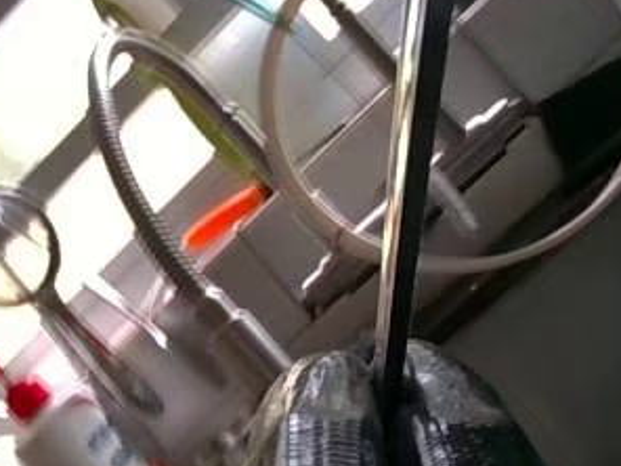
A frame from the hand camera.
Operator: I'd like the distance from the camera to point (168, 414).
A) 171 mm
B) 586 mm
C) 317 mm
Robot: B
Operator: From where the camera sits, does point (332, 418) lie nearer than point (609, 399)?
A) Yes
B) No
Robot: A
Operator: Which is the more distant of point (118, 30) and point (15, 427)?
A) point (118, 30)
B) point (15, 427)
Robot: B
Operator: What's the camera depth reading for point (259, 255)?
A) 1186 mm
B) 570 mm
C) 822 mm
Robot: B
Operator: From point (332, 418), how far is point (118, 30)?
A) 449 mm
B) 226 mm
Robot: A
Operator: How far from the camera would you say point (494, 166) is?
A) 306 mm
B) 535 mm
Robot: B
